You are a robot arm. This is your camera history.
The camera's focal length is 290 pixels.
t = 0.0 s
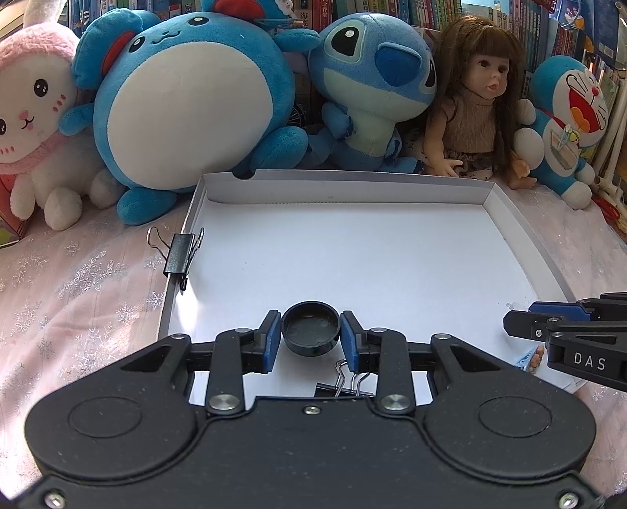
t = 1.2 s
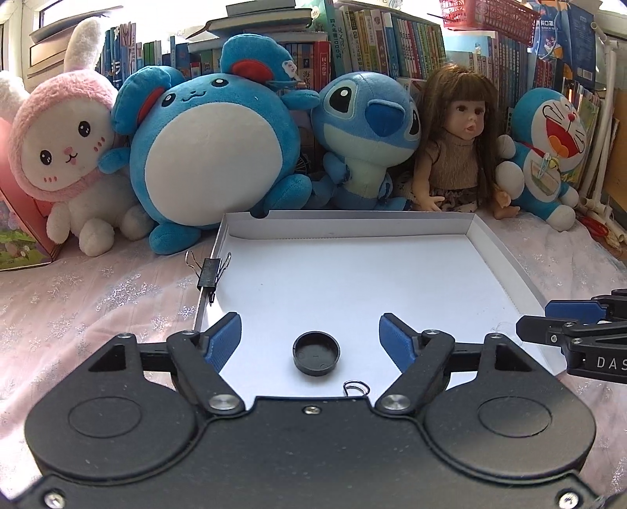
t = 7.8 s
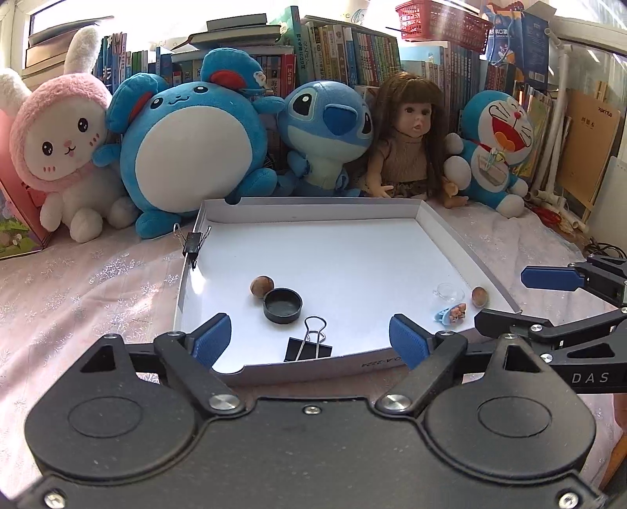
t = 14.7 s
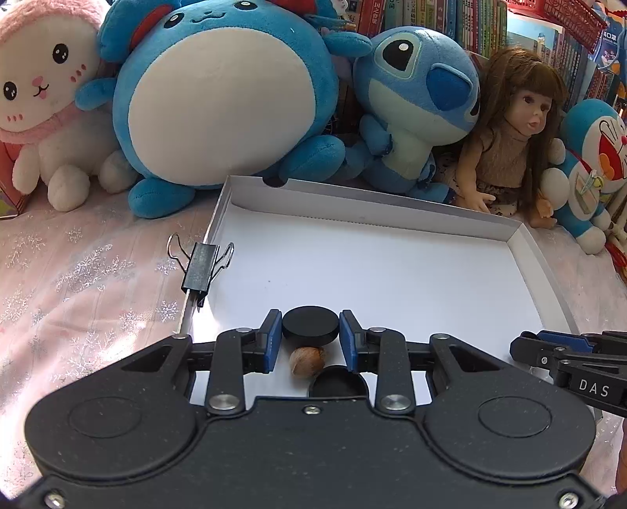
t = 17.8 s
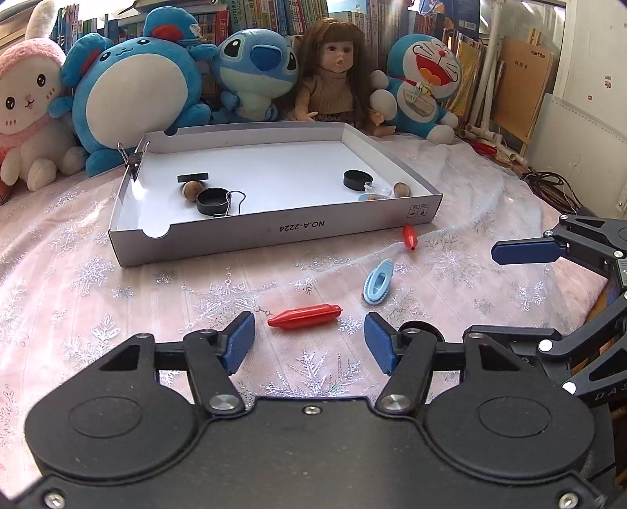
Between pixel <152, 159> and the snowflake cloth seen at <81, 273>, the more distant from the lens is pixel <152, 159>.
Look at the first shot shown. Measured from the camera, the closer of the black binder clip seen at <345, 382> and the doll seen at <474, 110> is the black binder clip.
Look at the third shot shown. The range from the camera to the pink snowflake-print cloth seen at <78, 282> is 0.247 m.
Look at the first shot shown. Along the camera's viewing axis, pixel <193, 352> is 0.090 m out.
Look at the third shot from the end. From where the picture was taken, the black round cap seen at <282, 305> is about 0.248 m away.
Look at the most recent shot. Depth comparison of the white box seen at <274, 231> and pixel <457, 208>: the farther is pixel <457, 208>.
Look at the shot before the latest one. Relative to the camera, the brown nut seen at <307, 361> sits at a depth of 0.145 m.
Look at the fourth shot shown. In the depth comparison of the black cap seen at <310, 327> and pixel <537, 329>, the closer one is the black cap seen at <310, 327>.
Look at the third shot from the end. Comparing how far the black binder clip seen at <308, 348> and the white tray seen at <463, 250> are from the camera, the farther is the white tray.
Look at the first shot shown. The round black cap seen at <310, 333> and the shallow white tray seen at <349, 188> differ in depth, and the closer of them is the round black cap.
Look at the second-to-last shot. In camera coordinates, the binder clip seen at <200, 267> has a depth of 0.152 m.
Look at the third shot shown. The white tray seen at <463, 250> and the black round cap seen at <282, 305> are 0.217 m apart.
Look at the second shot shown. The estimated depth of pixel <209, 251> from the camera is 0.301 m.
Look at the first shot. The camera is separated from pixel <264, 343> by 0.104 m.
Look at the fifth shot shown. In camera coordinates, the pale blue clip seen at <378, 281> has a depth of 0.203 m.
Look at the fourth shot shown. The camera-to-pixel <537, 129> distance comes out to 0.243 m.
